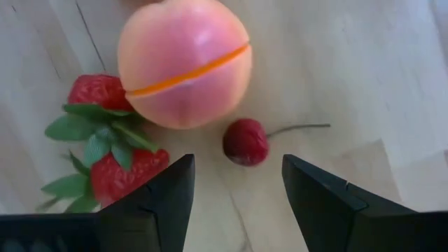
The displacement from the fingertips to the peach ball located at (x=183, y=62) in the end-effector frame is 23 mm to the left, 49 mm up and 21 mm back.
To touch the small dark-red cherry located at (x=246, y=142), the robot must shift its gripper 1 mm to the right, 10 mm up and 2 mm forward.
